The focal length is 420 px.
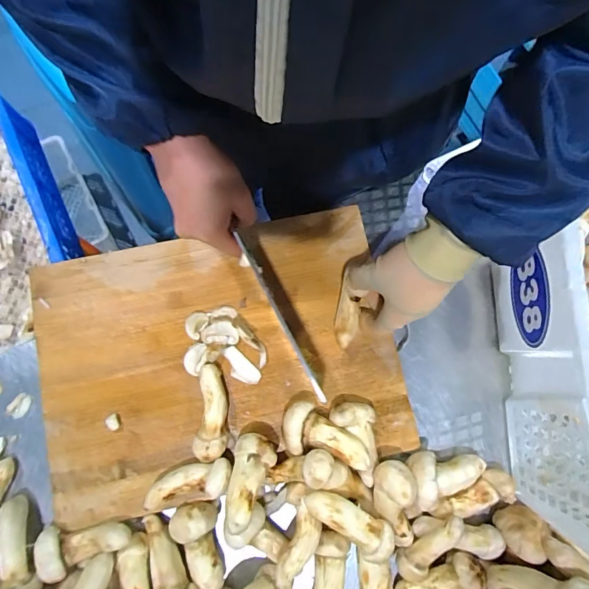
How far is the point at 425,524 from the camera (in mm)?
420

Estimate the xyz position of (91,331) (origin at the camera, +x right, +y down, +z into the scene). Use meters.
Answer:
(-0.219, 0.040, 0.449)

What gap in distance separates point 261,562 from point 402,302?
0.305 metres

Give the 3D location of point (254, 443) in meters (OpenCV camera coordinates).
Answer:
(-0.039, 0.142, 0.398)

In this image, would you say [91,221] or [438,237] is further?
[91,221]

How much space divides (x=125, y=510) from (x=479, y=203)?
431 mm

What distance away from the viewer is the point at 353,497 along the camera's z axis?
417 mm

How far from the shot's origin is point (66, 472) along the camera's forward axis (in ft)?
1.386

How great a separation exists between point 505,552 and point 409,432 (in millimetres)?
146

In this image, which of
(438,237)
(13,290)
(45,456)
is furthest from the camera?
(13,290)

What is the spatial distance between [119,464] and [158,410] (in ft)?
0.210

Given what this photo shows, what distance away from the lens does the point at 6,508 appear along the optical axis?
0.414m

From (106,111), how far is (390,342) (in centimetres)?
34.6

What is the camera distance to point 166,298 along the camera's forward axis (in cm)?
45.7

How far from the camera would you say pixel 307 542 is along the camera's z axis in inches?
15.47

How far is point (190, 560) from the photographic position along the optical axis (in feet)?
1.325

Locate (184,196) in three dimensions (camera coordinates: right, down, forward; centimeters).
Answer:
(-9.1, -8.1, 34.4)

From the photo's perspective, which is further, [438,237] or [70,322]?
[70,322]

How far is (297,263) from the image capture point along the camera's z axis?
474 mm

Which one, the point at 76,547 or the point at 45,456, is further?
the point at 45,456

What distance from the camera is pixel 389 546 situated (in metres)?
0.384

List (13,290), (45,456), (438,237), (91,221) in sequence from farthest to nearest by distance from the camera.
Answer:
(91,221) > (13,290) > (45,456) > (438,237)

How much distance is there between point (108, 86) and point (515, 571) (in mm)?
545
